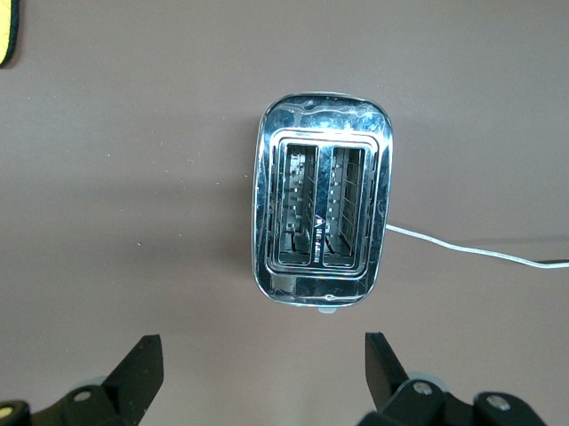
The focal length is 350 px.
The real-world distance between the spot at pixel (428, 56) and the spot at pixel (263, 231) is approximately 388 millimeters.
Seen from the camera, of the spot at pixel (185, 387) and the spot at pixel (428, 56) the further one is the spot at pixel (185, 387).
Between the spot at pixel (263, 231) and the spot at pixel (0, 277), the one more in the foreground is the spot at pixel (263, 231).
